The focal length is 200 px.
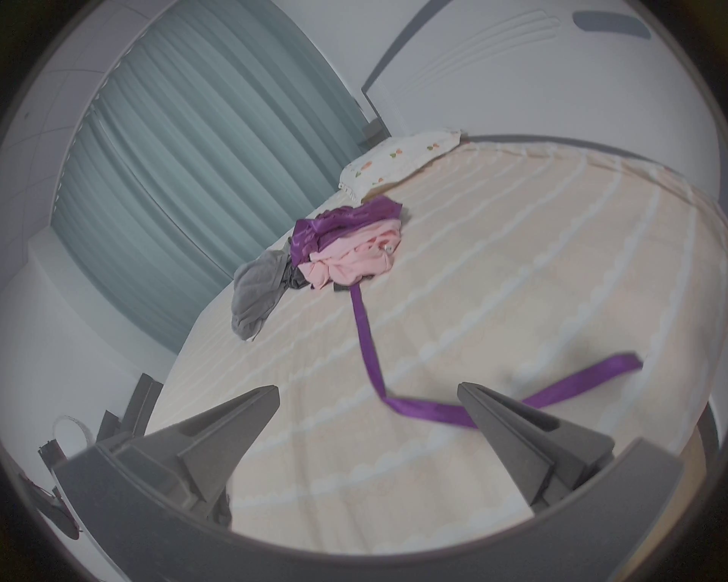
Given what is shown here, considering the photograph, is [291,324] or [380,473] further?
[291,324]

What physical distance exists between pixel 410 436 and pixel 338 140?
165.1 centimetres

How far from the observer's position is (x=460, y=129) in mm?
504

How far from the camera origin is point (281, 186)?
1.306 m

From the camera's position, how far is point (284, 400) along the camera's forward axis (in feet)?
0.847

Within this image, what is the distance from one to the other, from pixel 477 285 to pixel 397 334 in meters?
0.110

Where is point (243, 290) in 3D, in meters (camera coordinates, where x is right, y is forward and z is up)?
(-0.311, 0.462, 0.002)

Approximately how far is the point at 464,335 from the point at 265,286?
478mm

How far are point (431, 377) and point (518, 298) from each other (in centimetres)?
12.1

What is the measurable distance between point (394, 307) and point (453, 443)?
0.569 feet

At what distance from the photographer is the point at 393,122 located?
83.8cm

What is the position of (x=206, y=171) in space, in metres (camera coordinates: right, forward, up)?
(-1.175, 1.082, 0.897)

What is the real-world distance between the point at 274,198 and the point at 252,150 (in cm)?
40.1

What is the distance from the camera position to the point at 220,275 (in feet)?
5.104

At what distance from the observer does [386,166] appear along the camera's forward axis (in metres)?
0.582

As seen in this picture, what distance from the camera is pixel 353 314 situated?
0.990 feet

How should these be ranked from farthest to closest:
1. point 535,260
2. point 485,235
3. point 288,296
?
point 288,296, point 485,235, point 535,260

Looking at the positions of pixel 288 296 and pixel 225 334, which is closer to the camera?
pixel 288 296

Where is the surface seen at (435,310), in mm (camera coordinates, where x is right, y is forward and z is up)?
(84, 223, -22)

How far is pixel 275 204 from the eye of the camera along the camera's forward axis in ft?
4.487

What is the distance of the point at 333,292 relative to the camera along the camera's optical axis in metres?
0.377

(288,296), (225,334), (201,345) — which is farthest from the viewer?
(201,345)

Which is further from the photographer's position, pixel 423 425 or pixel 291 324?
pixel 291 324
